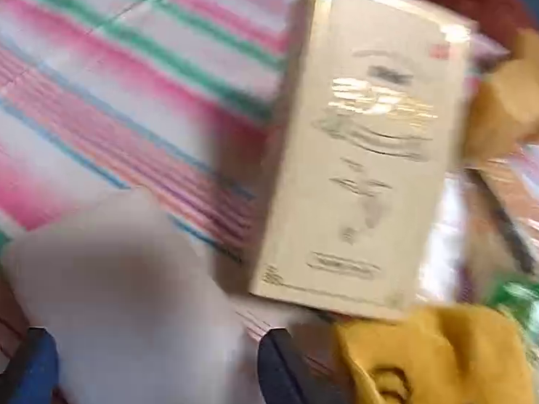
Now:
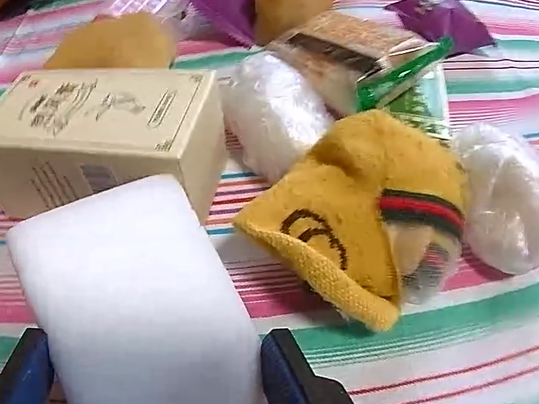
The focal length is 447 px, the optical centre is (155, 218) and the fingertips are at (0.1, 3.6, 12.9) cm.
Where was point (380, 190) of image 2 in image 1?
[471, 401]
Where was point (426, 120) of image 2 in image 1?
[529, 340]
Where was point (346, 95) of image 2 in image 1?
[490, 271]
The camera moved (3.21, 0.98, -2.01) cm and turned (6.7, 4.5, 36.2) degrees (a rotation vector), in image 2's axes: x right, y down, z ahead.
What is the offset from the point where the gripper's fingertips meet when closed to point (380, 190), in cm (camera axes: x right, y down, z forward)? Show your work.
Match in image 1: (471, 401)
Lens distortion: too large to triangulate
Depth: about 12.1 cm
Right of the camera: about 6.7 cm
Down from the camera: about -0.8 cm
Offset = (right, down, depth) - fingertips = (6.7, -0.8, 12.1) - (0.1, 3.6, 12.9) = (6.6, -4.4, -0.8) cm
Would closing now pinch that exact spot? no
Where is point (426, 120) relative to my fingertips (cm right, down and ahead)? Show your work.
Match in image 1: (529, 340)
Lens distortion: too large to triangulate
Depth: about 15.2 cm
Right of the camera: about 10.8 cm
Down from the camera: about -3.9 cm
Offset = (right, down, depth) - fingertips = (10.8, -3.9, 15.2) - (0.1, 3.6, 12.9) = (10.7, -7.5, 2.3) cm
Would closing now pinch that exact spot? no
